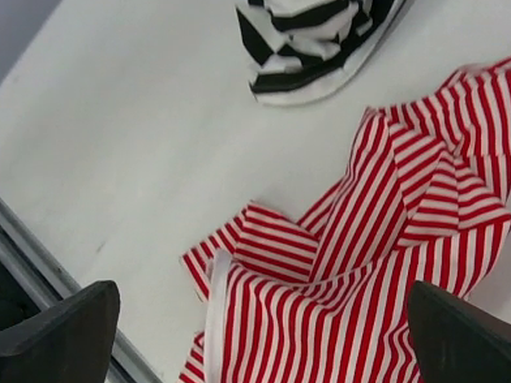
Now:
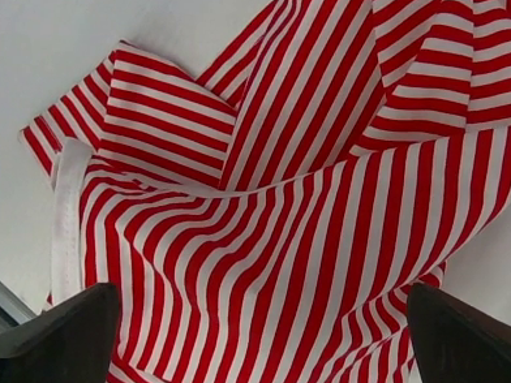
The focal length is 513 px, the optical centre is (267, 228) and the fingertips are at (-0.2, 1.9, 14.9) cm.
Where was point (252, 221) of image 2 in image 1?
[329, 293]
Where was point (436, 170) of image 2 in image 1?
[436, 255]
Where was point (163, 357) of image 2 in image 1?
out of view
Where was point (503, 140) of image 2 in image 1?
[474, 236]
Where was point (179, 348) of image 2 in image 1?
[278, 380]
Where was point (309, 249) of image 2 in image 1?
[362, 298]
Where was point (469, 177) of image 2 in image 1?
[457, 258]
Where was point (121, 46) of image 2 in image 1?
[250, 203]
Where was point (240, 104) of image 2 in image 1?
[321, 236]
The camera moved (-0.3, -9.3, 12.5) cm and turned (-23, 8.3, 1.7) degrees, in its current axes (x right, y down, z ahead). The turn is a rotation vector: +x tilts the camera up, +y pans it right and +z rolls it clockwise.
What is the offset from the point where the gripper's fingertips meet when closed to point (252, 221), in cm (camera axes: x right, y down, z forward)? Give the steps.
In image 1: (329, 293)
Lens distortion: small
With the camera's turn undone = (329, 293) rotated by (23, -8.3, -1.7) degrees = (253, 82)
Disparity in y = 82 - 221 = -139 px
Pixels from centre = 82 - 228 = -146 px
Depth = (focal length · move down - pixels from centre · move ahead) / disparity = (513 · (-9.3) - (-146) · 12.5) / (-139) = (-4770.9 - (-1825)) / (-139) = -2945.9 / (-139) = 21.2 cm
Right of the camera = (x - centre x) · depth / focal length = (252 - 267) · 21.2 / 513 = -0.6 cm
Down from the camera = (y - centre y) · depth / focal length = (221 - 228) · 21.2 / 513 = -0.3 cm
From the fingertips = (right, down, depth) - fingertips = (-0.6, -0.3, 21.2) - (-0.2, 1.9, 14.9) = (-0.4, -2.2, 6.3) cm
Between the fingers? no
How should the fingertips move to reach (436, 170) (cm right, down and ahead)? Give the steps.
In image 1: (436, 255)
Lens distortion: small
With the camera's turn undone = (436, 255) rotated by (23, -8.3, -1.7) degrees = (361, 40)
Disparity in y = 40 - 170 = -130 px
Pixels from centre = 40 - 228 = -188 px
Depth = (focal length · move down - pixels from centre · move ahead) / disparity = (513 · (-9.3) - (-188) · 12.5) / (-130) = (-4770.9 - (-2350)) / (-130) = -2420.9 / (-130) = 18.6 cm
Right of the camera = (x - centre x) · depth / focal length = (436 - 267) · 18.6 / 513 = 6.1 cm
Down from the camera = (y - centre y) · depth / focal length = (170 - 228) · 18.6 / 513 = -2.1 cm
From the fingertips = (right, down, depth) - fingertips = (6.1, -2.1, 18.6) - (-0.2, 1.9, 14.9) = (6.3, -4.0, 3.7) cm
Between the fingers? no
